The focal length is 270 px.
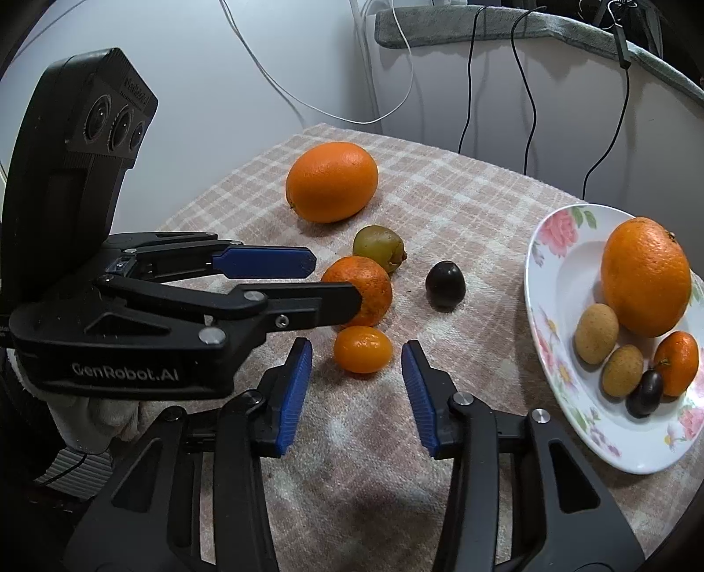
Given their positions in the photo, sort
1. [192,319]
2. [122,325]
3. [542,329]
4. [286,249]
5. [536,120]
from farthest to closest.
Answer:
[536,120]
[286,249]
[542,329]
[192,319]
[122,325]

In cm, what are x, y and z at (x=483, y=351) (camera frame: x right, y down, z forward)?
(7.0, 4.0, 13.1)

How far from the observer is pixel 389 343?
132 millimetres

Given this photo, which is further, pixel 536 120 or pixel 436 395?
pixel 536 120

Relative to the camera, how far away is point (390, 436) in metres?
0.112

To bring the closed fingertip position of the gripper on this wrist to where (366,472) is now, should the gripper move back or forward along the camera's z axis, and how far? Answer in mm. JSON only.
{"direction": "back", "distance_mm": 28}

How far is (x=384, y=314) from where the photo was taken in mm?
145

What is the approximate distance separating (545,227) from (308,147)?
0.319 metres

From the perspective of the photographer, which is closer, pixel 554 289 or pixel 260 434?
pixel 260 434

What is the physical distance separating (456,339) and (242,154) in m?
0.390

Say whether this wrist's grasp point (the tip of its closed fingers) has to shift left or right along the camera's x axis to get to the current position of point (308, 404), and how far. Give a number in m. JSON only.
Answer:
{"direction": "left", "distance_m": 0.025}

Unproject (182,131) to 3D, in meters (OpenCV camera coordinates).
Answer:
(-0.235, -0.200, 0.277)

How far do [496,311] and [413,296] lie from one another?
52mm

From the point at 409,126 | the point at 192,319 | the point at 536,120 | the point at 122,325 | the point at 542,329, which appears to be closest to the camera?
the point at 122,325

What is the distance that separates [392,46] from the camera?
0.350 m

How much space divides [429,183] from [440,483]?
232 millimetres

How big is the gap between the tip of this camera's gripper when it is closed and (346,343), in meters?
0.007

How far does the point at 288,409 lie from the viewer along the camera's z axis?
0.252ft

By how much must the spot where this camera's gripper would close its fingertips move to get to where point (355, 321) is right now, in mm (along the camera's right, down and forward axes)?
(0, -14, 9)

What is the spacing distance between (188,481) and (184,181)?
384 millimetres

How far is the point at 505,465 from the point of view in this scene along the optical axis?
89 mm

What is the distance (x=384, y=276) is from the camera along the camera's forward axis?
0.141 metres

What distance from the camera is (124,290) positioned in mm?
68

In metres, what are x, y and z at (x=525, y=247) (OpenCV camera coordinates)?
(0.124, -0.022, 0.168)

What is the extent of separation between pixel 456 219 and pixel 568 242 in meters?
0.090

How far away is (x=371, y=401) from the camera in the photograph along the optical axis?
0.413 ft
